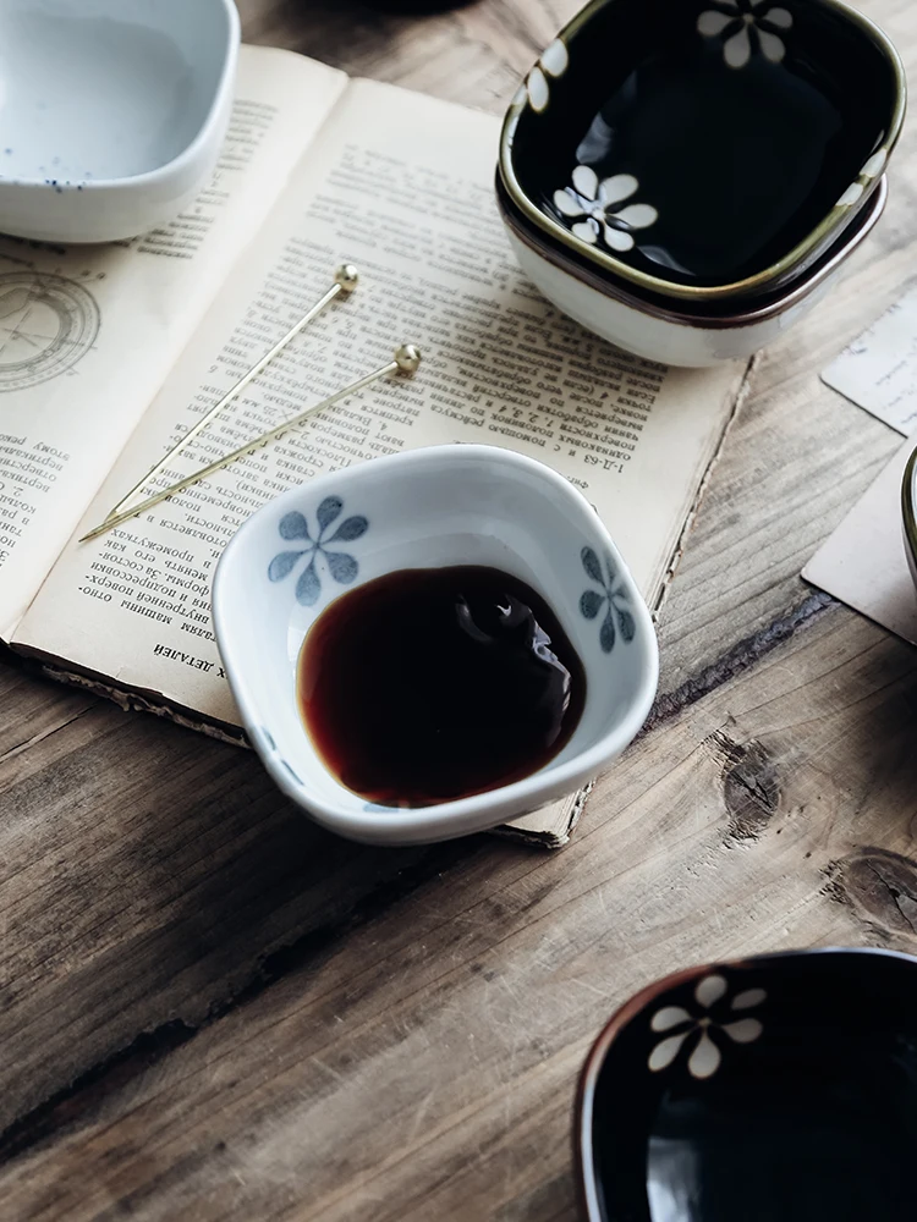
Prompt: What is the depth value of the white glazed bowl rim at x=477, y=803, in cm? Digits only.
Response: 32.8

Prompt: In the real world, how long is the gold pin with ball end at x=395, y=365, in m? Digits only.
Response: 0.094

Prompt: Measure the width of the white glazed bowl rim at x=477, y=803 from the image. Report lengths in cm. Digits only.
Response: 8.4

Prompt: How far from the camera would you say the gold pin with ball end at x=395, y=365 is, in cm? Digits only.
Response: 42.6

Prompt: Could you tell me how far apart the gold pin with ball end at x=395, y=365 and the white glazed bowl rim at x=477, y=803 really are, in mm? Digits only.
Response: 139

